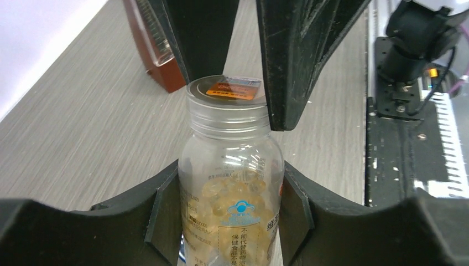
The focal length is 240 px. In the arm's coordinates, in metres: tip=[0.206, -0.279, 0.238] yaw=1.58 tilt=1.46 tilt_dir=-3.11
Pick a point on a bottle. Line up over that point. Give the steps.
Bottle: pixel (232, 167)
Where the gripper would land: (229, 162)
Offset right in the picture ~ 0.009 m
Offset up in the picture ~ -0.026 m
Picture right, in the arm's axes = (cos(yaw), sin(yaw)) = (cos(1.58), sin(1.58)) = (-0.009, 1.000)
Picture up, in the arm's axes = (-sin(yaw), cos(yaw)) = (-1.000, -0.009)
Move = offset right * picture right + offset up * picture up = 0.009 * (-0.009, 1.000) + (-0.026) * (-1.000, -0.009) = (0.026, 0.009) m
New position = tip + move = (0.206, -0.279) + (0.026, 0.009) = (0.232, -0.270) m
Distance to move = sqrt(0.026**2 + 0.009**2) = 0.028 m
Lined up before the move (within 0.02 m)? 0.028 >= 0.02, so no
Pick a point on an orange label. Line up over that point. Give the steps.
Orange label: pixel (233, 88)
Where the gripper would land: (229, 162)
Offset right in the picture ~ 0.011 m
Offset up in the picture ~ 0.004 m
Picture right, in the arm's axes = (cos(yaw), sin(yaw)) = (cos(1.58), sin(1.58)) = (-0.009, 1.000)
Picture up, in the arm's axes = (-sin(yaw), cos(yaw)) = (-1.000, -0.009)
Move = offset right * picture right + offset up * picture up = 0.011 * (-0.009, 1.000) + 0.004 * (-1.000, -0.009) = (-0.004, 0.011) m
New position = tip + move = (0.206, -0.279) + (-0.004, 0.011) = (0.202, -0.268) m
Distance to move = sqrt((-0.004)**2 + 0.011**2) = 0.012 m
Lined up before the move (within 0.02 m)? 0.012 < 0.02, so yes
